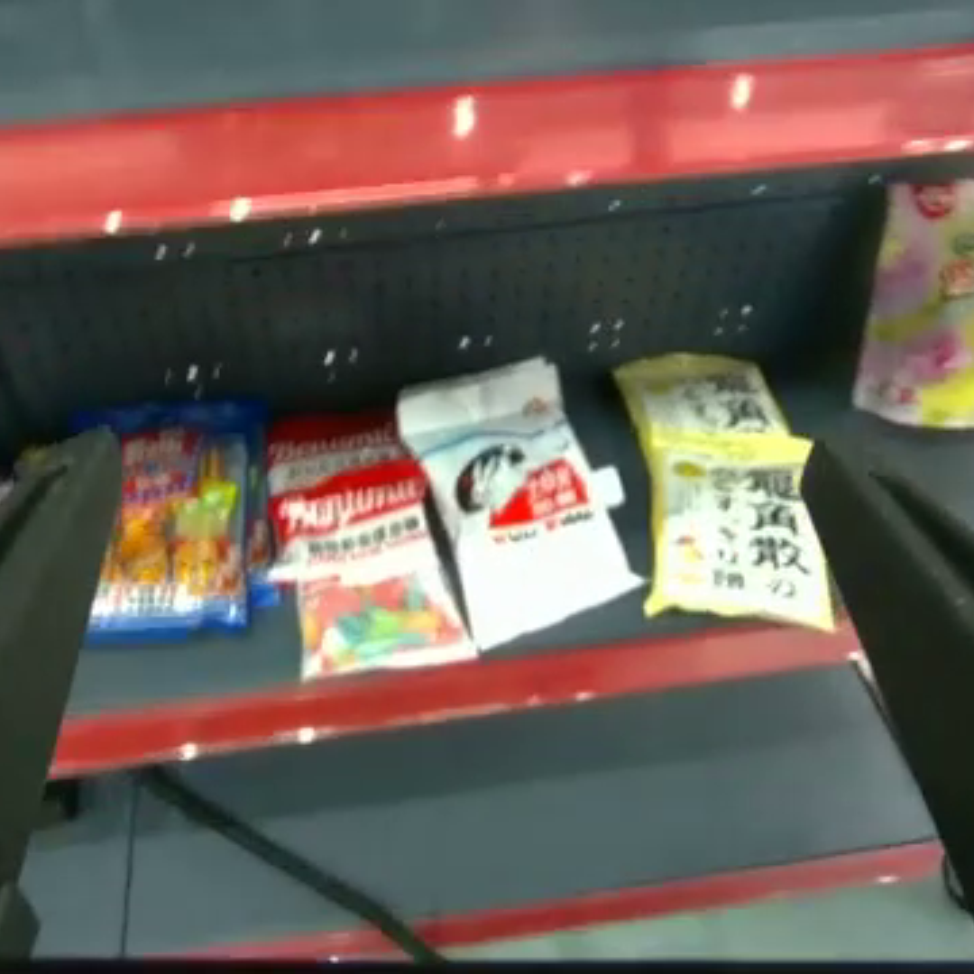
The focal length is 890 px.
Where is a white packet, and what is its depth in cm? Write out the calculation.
Location: (485, 428)
Edge pixels: (443, 520), (588, 468)
Size in pixels = sqrt((588 - 443)**2 + (520 - 468)**2) = 154 px
Physical size ~ 12.3 cm
Distance = focal length * physical size / size in pixels = 890 * 12.3 / 154 = 71.1 cm
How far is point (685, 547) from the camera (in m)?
0.667
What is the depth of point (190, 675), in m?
0.628
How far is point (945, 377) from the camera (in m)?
0.750
